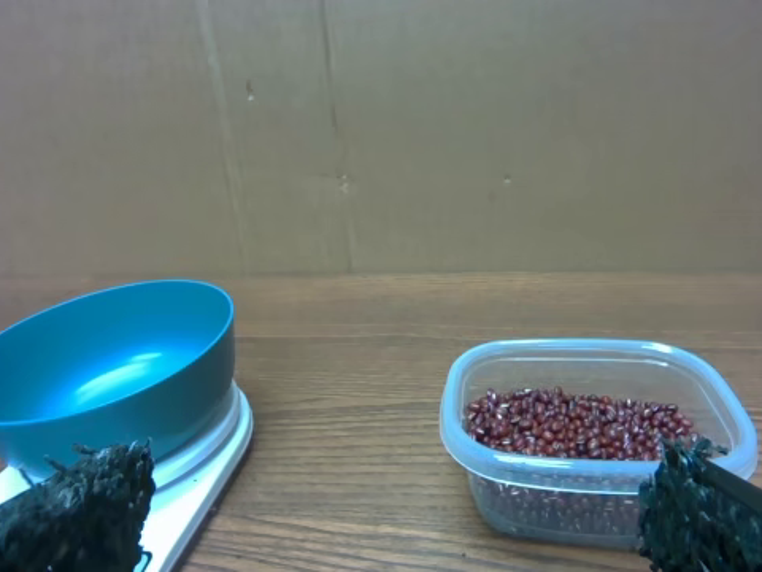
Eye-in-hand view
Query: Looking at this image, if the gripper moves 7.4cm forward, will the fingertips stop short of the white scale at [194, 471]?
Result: Yep
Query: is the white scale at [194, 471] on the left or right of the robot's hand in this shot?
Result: left
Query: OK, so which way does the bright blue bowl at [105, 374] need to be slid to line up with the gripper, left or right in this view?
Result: right
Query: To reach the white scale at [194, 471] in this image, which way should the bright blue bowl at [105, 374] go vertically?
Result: down
